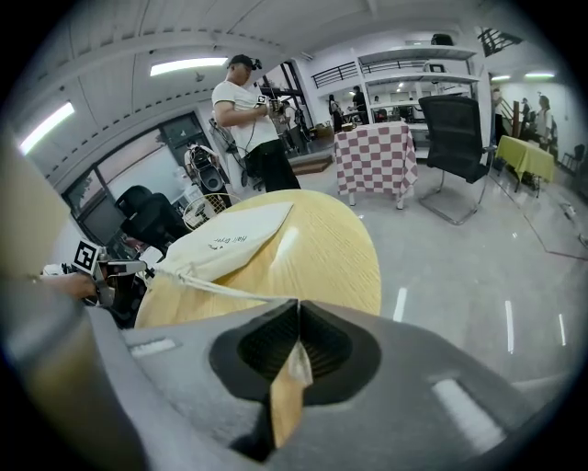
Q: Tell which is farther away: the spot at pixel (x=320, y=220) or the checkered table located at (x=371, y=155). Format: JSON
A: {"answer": "checkered table located at (x=371, y=155)"}
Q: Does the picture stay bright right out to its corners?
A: No, the corners fade to black around the wide, fisheye-like view.
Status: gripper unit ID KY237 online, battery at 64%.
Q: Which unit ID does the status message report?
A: KY237
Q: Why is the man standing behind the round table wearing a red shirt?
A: His shirt is actually white, not red.
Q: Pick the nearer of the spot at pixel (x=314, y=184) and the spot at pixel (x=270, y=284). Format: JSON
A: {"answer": "spot at pixel (x=270, y=284)"}
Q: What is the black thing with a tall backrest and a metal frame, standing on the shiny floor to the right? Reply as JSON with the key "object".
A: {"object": "chair"}
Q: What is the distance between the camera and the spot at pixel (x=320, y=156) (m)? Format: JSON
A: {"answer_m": 3.136}
